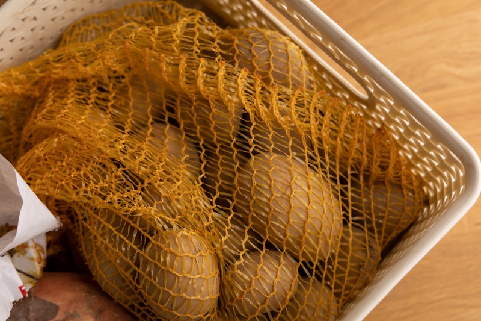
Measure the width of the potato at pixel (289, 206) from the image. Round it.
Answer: 6 cm
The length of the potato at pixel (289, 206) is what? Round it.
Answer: 9 cm
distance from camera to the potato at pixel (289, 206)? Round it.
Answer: 49 cm
